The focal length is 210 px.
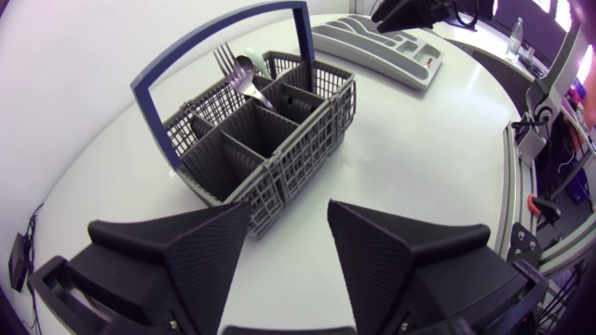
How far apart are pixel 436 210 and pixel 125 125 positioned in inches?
27.50

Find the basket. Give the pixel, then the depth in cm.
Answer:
(265, 130), 26.1 cm

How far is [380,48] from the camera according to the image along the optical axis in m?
0.465

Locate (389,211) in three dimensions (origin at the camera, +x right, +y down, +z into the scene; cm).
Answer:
(13.3, 7.9, 24.9)

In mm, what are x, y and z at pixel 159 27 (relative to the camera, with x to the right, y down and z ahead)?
(-388, -373, 464)

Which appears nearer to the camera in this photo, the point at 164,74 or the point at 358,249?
the point at 358,249

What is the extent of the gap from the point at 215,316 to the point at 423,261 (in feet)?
0.266

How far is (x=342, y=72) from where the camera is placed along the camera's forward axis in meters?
0.254

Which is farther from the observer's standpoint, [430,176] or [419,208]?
[430,176]

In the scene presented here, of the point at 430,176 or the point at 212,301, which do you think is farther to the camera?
the point at 430,176

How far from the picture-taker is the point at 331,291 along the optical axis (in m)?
0.197

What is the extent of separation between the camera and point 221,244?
7.4cm

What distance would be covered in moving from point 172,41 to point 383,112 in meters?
0.628

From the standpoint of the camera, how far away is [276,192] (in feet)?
0.685

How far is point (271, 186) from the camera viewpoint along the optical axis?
197mm

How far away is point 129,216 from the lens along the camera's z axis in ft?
0.905

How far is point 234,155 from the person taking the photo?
8.91 inches

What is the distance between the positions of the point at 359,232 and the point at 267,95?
0.212 m

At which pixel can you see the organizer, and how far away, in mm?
(378, 37), 558 mm
